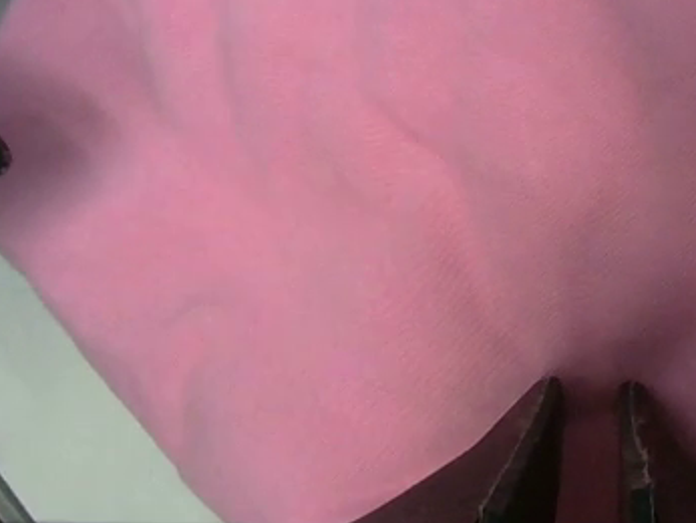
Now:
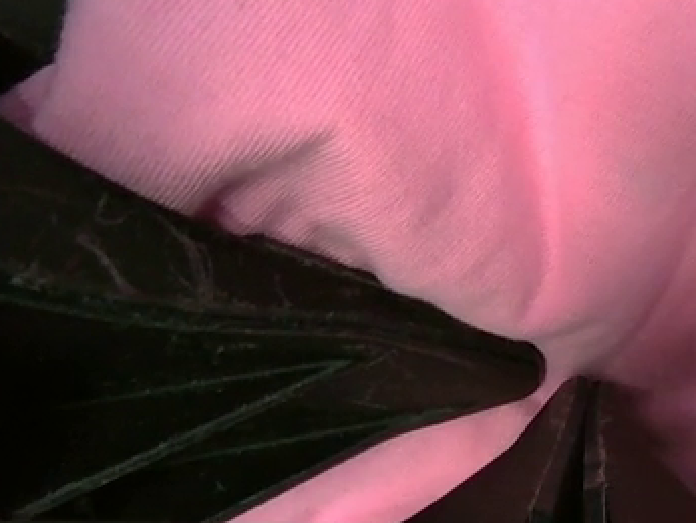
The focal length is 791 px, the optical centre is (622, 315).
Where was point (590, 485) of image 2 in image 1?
on the gripper
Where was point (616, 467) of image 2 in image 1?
on the gripper
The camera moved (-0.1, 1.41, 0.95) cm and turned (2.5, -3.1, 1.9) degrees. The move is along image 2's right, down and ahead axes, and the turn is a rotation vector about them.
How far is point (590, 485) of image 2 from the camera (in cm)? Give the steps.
Same point in image 1: it moves with the camera, so can't triangulate
Depth: about 9.8 cm
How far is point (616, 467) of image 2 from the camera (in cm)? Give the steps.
Same point in image 1: it moves with the camera, so can't triangulate
Depth: about 10.1 cm
